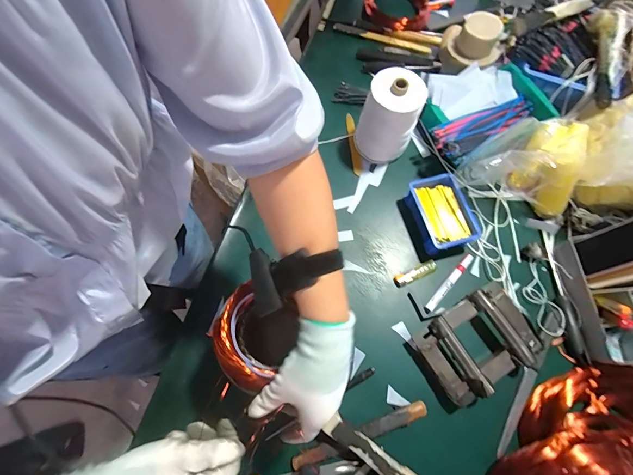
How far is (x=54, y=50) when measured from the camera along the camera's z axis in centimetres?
15.8

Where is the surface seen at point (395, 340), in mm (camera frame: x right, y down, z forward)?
(147, 192, 586)

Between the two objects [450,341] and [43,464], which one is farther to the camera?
[450,341]

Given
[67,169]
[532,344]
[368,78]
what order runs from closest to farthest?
[67,169]
[532,344]
[368,78]

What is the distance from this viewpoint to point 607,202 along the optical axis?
62.2cm

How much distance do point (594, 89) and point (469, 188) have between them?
34.6 cm

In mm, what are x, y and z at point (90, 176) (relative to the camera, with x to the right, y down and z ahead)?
(-150, -40, 208)

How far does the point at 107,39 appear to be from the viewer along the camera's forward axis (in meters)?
0.190

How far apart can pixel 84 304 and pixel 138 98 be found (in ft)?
0.612

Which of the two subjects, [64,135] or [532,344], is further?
[532,344]

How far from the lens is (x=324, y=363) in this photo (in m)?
0.308

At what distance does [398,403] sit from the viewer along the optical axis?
1.789 feet

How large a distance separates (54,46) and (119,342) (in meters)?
0.508

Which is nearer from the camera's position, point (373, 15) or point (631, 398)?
point (631, 398)

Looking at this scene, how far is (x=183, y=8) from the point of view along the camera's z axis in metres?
0.198

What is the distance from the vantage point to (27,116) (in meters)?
0.169

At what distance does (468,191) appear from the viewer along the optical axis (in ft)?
2.286

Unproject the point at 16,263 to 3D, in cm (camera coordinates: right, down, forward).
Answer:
(-19.7, 1.7, 20.6)

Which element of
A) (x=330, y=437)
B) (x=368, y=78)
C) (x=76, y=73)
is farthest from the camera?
(x=368, y=78)

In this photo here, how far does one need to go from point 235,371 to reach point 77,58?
0.334m

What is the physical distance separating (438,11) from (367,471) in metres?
1.141

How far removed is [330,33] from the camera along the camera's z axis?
2.797 ft

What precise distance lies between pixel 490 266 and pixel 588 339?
0.198 metres
